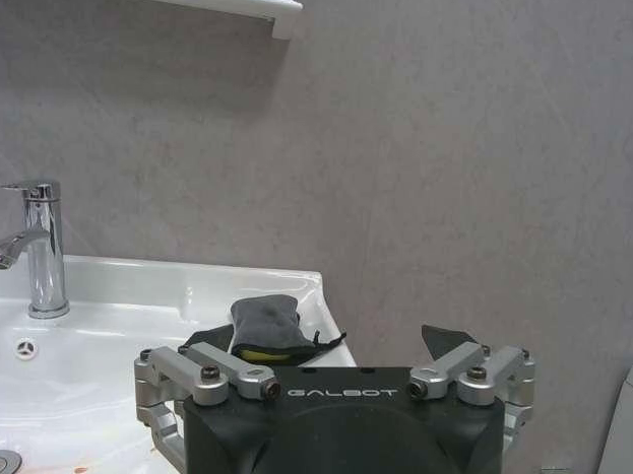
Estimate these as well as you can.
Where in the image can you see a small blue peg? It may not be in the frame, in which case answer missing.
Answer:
missing
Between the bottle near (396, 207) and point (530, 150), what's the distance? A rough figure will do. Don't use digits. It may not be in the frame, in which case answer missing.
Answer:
missing
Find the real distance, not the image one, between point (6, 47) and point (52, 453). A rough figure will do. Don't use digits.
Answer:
twenty-two inches
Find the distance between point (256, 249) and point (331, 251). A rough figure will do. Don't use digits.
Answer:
five inches
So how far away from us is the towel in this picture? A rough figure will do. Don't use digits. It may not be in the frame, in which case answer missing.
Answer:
twenty inches
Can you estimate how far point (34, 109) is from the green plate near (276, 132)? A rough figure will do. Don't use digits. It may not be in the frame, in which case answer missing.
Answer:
missing
